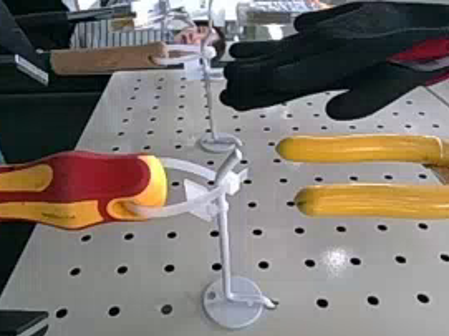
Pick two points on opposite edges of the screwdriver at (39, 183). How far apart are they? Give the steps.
True size: about 2.3 cm
Opposite edges: (39, 161), (39, 222)
Apparent size = 222 - 161 = 61 px
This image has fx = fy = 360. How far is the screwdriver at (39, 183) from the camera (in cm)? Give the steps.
Distance = focal length * true size / apparent size = 360 * 2.3 / 61 = 13.6 cm
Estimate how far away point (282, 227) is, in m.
0.250
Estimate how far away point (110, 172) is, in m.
0.133
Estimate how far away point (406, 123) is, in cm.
37.0
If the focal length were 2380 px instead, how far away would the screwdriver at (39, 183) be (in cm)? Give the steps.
Distance = focal length * true size / apparent size = 2380 * 2.3 / 61 = 89.7 cm
